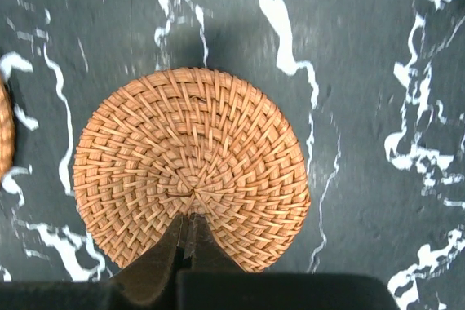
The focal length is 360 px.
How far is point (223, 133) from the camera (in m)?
0.14
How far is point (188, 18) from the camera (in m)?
0.13
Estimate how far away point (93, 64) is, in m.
0.14
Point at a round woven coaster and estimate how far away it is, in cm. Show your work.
Position in the image: (188, 148)
Edges: (74, 165), (305, 172)
Span in the image = √((305 - 74)² + (172 - 165)²) = 231 px
Physical span ≈ 9.3 cm
Depth = focal length × physical span / span in the image = 360 × 9.3 / 231 = 14.5 cm
